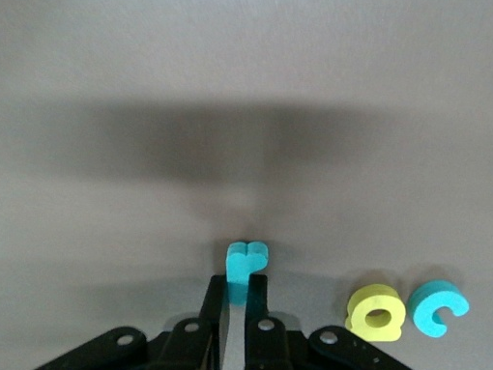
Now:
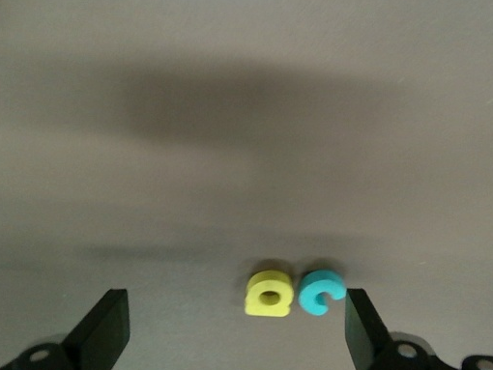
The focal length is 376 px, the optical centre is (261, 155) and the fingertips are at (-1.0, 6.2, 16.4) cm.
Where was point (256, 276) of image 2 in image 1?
[360, 292]
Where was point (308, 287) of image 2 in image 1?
[424, 301]
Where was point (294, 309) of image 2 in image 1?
[407, 331]
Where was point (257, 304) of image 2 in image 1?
[363, 327]
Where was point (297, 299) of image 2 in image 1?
[411, 318]
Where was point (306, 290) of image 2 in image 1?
[422, 305]
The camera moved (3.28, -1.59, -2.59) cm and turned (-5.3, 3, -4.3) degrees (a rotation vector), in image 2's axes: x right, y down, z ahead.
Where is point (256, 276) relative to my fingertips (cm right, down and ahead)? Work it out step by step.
In image 1: (360, 292)
Lens distortion: small
Corrected for the turn = (360, 292) rotated by (5.3, -3, 4.3) degrees = (328, 258)
Parallax in x = 328 - 256 = 72 px
Pixels from centre = 328 - 261 = 67 px
Depth = (focal length * move right - pixels from centre * move ahead) / parallax = (376 * 3.28 - 67 * (-2.59)) / 72 = (1233.28 - (-173.53)) / 72 = 1406.81 / 72 = 19.5 cm
Right of the camera = (x - centre x) * depth / focal length = (256 - 261) * 19.5 / 376 = -0.3 cm
Down from the camera = (y - centre y) * depth / focal length = (276 - 155) * 19.5 / 376 = 6.3 cm
From the fingertips = (right, down, depth) - fingertips = (-0.3, 6.3, 19.5) - (-1.0, 6.2, 16.4) = (0.7, 0.1, 3.1) cm
Between the fingers? no
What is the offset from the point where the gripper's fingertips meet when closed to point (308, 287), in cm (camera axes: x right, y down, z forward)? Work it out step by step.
In image 1: (424, 301)
Lens distortion: small
Corrected for the turn = (424, 301) rotated by (5.3, -3, 4.3) degrees = (387, 270)
Parallax in x = 387 - 308 = 79 px
Pixels from centre = 387 - 261 = 126 px
Depth = (focal length * move right - pixels from centre * move ahead) / parallax = (376 * 3.28 - 126 * (-2.59)) / 79 = (1233.28 - (-326.34)) / 79 = 1559.62 / 79 = 19.7 cm
Right of the camera = (x - centre x) * depth / focal length = (308 - 261) * 19.7 / 376 = 2.5 cm
Down from the camera = (y - centre y) * depth / focal length = (287 - 155) * 19.7 / 376 = 6.9 cm
From the fingertips = (right, down, depth) - fingertips = (2.5, 6.9, 19.7) - (-1.0, 6.2, 16.4) = (3.5, 0.7, 3.3) cm
Between the fingers? no
